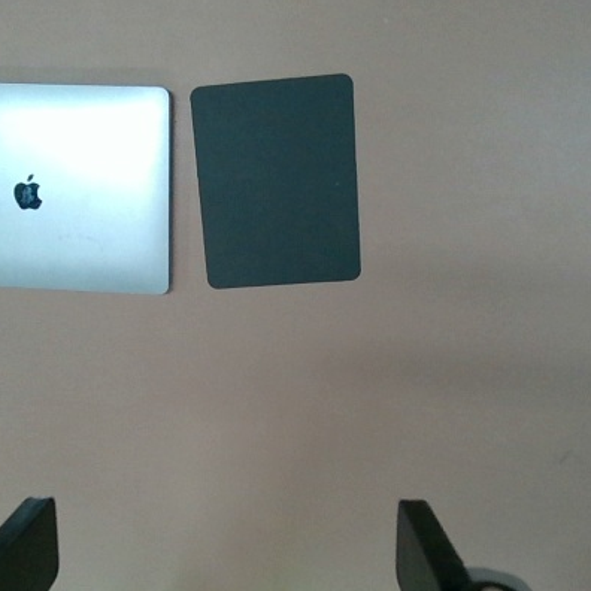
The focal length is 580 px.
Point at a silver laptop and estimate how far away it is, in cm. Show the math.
Location: (27, 185)
Opposite edges: (22, 287), (27, 84)
Apparent size = sqrt((27 - 22)^2 + (287 - 84)^2) = 203 px
Real size: about 21.1 cm
Distance = focal length * real size / apparent size = 580 * 21.1 / 203 = 60.3 cm
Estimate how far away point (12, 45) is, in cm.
58.2
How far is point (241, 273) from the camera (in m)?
0.620
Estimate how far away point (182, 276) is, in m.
0.625
